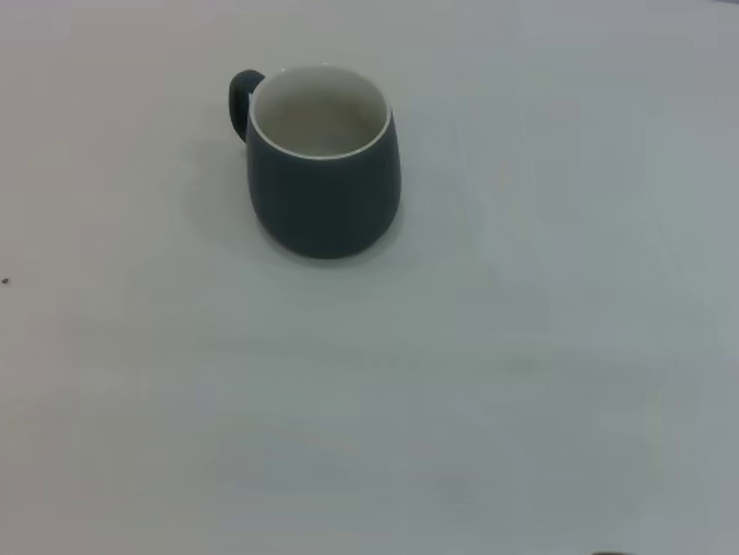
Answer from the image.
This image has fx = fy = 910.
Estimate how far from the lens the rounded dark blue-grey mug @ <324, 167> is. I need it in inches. roughly 20.1 inches
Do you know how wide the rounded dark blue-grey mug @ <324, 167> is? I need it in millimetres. roughly 91 millimetres
